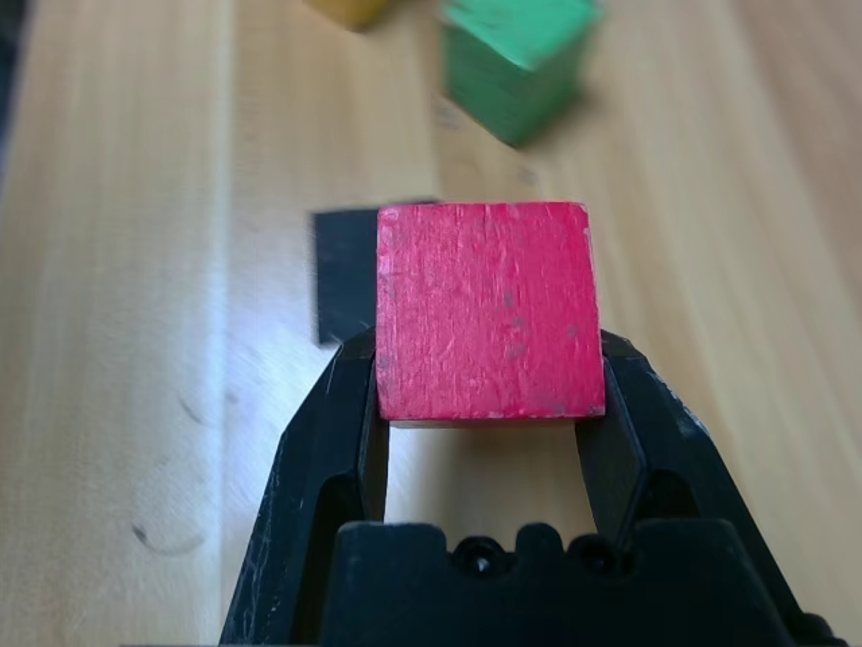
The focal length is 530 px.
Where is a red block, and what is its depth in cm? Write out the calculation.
Location: (488, 306)
Edges: (376, 314), (598, 309)
Size in pixels = √((598 - 376)² + (314 - 309)²) = 222 px
Physical size ≈ 4.1 cm
Depth = focal length × physical size / size in pixels = 530 × 4.1 / 222 = 9.8 cm
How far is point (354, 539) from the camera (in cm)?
6.3
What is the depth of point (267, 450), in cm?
16.5
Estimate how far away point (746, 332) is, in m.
0.174
